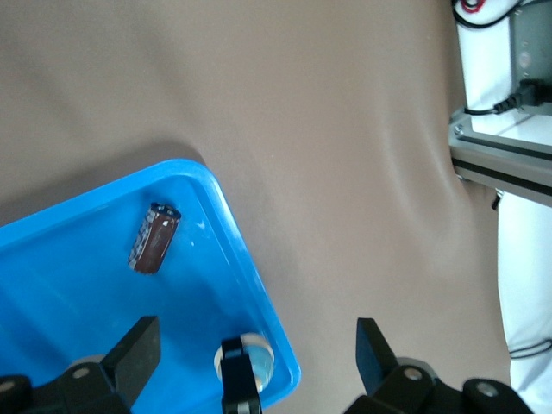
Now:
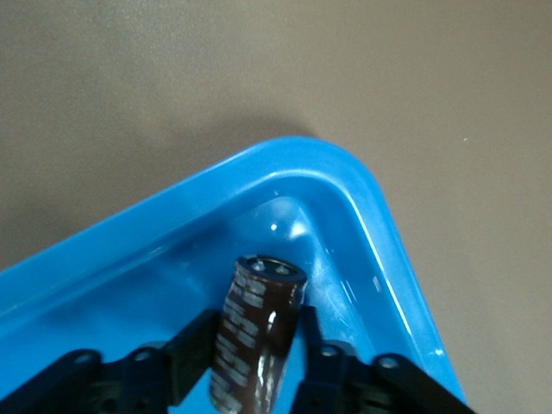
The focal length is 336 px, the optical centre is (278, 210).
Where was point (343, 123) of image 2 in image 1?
[209, 145]
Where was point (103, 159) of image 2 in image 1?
[90, 156]
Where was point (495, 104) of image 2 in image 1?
[285, 140]
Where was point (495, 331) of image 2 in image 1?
[286, 246]
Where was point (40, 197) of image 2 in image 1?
[59, 171]
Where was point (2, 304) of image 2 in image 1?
[54, 219]
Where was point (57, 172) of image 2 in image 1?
[68, 161]
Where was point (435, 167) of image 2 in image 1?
[255, 168]
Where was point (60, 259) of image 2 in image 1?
[79, 202]
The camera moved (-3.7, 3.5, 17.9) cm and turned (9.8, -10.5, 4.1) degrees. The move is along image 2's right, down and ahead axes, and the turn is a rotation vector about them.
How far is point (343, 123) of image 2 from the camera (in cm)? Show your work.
Match in image 1: (209, 145)
Lens distortion: small
Without the rotation = (209, 145) rotated by (-9.8, 10.5, -4.1) degrees = (270, 207)
Parallax in y = 207 − 123 = 84 px
Pixels from centre = 207 − 210 = -3 px
Depth = (focal length × move down − pixels from centre × move ahead) / parallax = (336 × 3.5 − (-3) × 17.9) / 84 = (1176 − (-53.7)) / 84 = 1229.7 / 84 = 14.6 cm
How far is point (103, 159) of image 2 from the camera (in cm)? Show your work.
Match in image 1: (90, 156)
Lens distortion: small
Without the rotation = (90, 156) rotated by (-9.8, 10.5, -4.1) degrees = (164, 226)
Parallax in y = 226 − 159 = 67 px
Pixels from centre = 226 − 210 = 16 px
Depth = (focal length × move down − pixels from centre × move ahead) / parallax = (336 × 3.5 − 16 × 17.9) / 67 = (1176 − 286.4) / 67 = 889.6 / 67 = 13.3 cm
